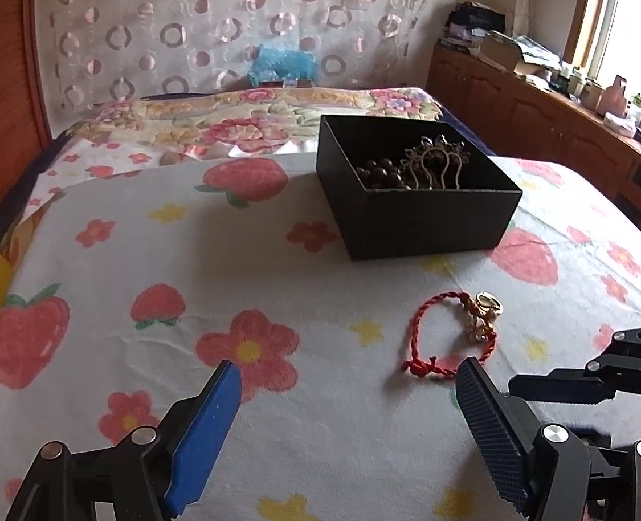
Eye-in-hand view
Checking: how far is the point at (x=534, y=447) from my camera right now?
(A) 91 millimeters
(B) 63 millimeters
B
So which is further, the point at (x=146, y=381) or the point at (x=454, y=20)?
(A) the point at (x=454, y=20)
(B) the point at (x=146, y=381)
A
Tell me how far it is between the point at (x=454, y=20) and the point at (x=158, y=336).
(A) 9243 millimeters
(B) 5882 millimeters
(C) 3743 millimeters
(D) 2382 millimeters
D
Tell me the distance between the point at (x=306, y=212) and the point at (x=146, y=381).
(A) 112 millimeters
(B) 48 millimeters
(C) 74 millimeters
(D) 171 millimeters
D
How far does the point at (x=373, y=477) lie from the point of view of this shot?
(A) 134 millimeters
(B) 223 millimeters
A
